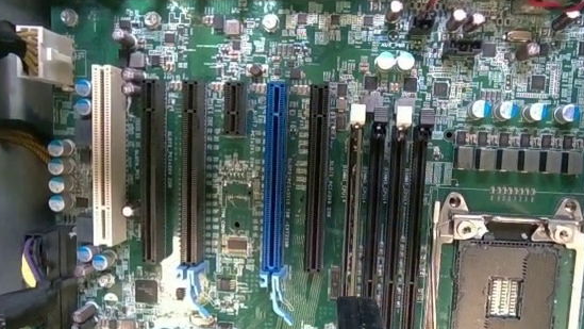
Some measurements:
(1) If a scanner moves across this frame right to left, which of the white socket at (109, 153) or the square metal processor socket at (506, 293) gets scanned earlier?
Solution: the square metal processor socket
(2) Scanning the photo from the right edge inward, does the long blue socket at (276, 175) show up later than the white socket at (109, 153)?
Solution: no
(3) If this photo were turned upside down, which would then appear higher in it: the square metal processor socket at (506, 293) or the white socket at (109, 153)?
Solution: the square metal processor socket
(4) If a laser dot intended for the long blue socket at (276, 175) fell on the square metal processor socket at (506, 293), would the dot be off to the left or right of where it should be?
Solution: right
